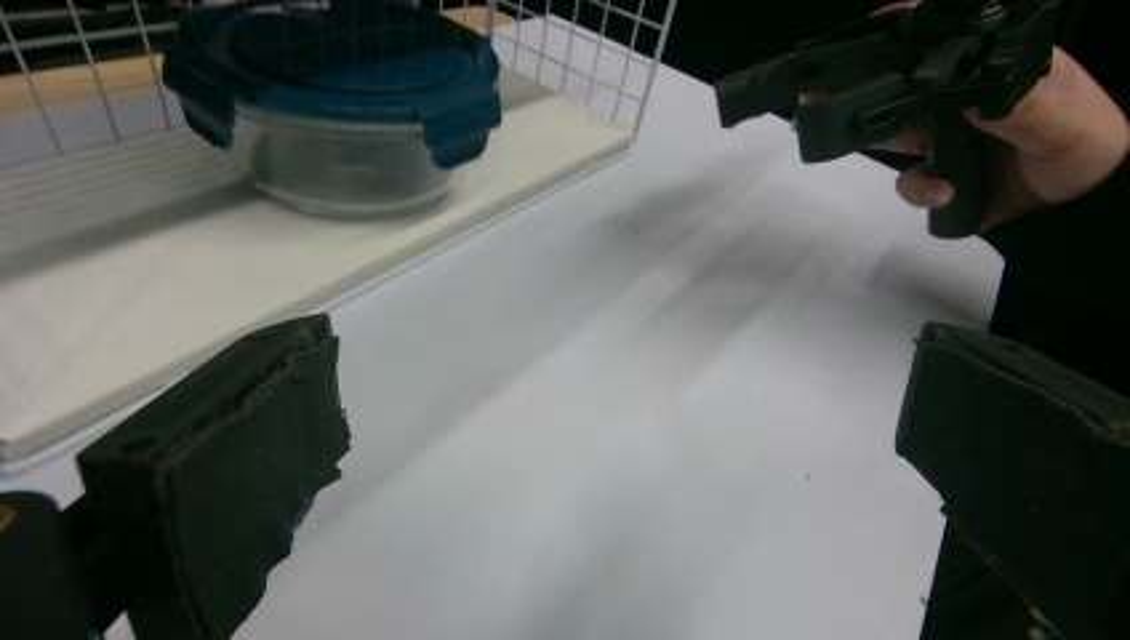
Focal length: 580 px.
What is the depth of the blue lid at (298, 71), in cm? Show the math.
Real size ≈ 14.6 cm
Endpoints: (167, 59), (496, 91)
Size in the image = √((496 - 167)² + (91 - 59)²) = 331 px
Depth = focal length · real size / size in the image = 580 · 14.6 / 331 = 25.6 cm
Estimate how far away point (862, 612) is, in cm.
21.0
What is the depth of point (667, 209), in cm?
39.0
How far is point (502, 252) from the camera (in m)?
0.32
